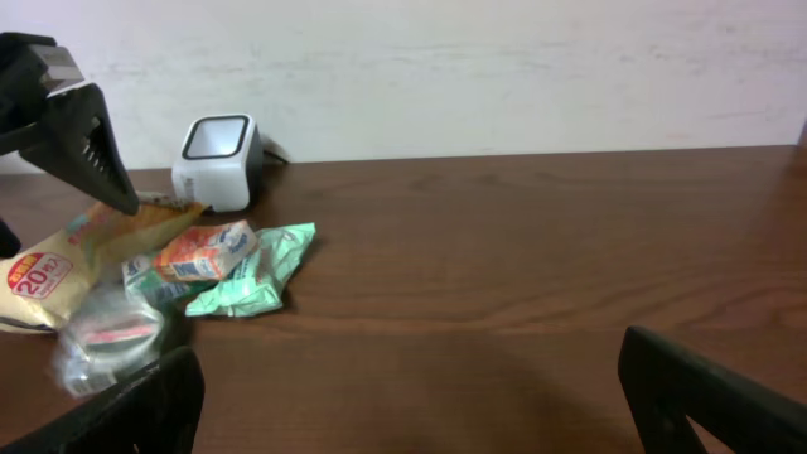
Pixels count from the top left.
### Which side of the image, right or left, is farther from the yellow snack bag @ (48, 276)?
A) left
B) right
B

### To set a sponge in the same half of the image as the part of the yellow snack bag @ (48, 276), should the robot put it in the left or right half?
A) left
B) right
A

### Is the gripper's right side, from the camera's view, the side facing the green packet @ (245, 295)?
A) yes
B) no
B

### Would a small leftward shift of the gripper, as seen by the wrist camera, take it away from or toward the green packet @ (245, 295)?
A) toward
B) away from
A

